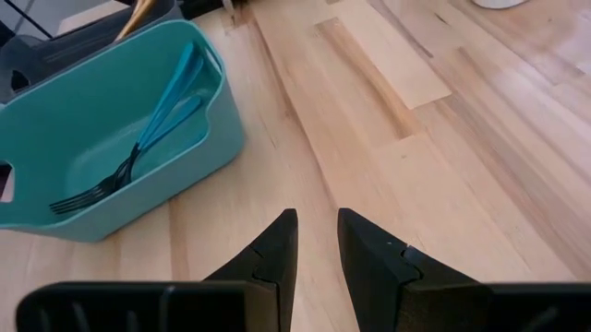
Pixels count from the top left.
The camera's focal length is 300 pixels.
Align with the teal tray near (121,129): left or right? Left
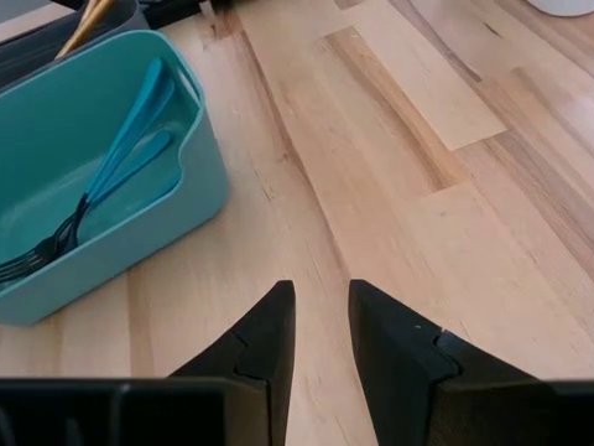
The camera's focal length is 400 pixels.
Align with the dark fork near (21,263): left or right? Left
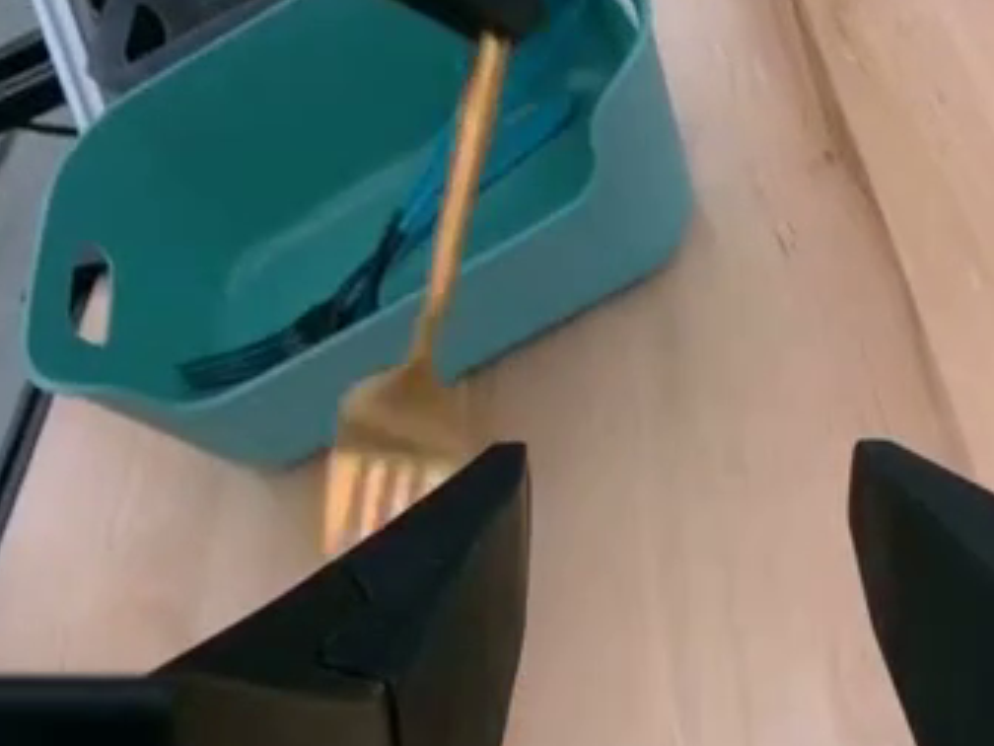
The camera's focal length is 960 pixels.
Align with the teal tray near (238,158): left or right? Left
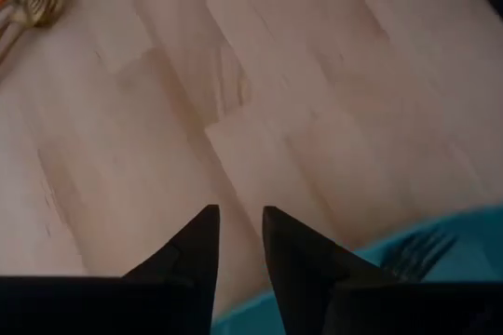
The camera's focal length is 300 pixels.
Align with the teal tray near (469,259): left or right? Right
